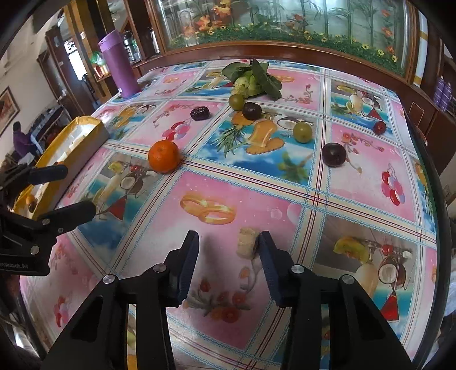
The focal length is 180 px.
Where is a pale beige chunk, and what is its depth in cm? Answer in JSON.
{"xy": [247, 242], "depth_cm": 11.5}
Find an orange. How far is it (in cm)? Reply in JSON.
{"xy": [164, 156], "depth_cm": 16.7}
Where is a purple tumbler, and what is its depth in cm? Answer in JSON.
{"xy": [119, 65], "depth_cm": 31.9}
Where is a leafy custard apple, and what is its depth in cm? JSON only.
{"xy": [248, 81], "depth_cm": 23.4}
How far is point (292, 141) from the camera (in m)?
0.188
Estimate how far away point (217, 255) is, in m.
0.129
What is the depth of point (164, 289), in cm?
6.6
